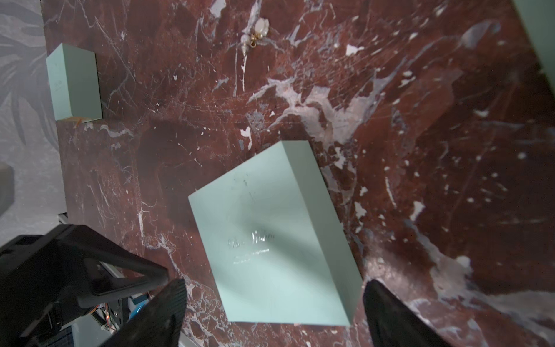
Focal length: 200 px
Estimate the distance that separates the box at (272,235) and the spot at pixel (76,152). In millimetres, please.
Close to 499 millimetres.
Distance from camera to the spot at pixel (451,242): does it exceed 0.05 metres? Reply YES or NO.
YES
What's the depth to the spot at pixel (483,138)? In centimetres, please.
The camera is 9.2 centimetres from the spot at pixel (483,138).
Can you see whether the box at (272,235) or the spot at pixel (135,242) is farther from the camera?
It's the spot at pixel (135,242).
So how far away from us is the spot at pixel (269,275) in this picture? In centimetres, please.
Somewhere near 11.9 centimetres.
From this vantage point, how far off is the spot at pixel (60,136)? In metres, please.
It's 0.446 metres away.
